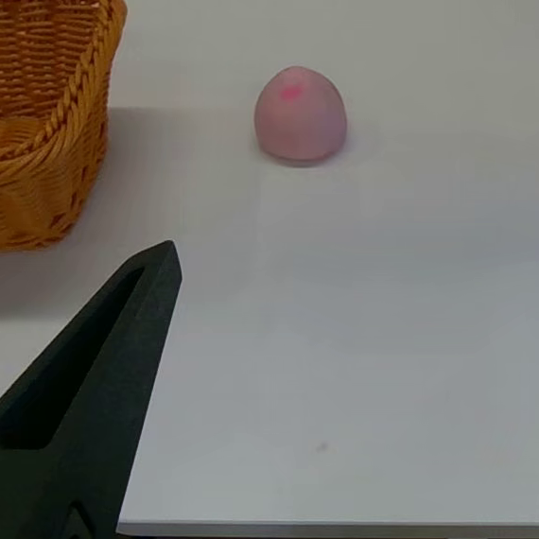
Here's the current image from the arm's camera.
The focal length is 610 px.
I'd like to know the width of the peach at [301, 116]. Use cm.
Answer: Close to 6 cm.
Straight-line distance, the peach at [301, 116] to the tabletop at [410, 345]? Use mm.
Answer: I get 167 mm.
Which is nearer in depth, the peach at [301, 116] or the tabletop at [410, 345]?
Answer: The tabletop is in front.
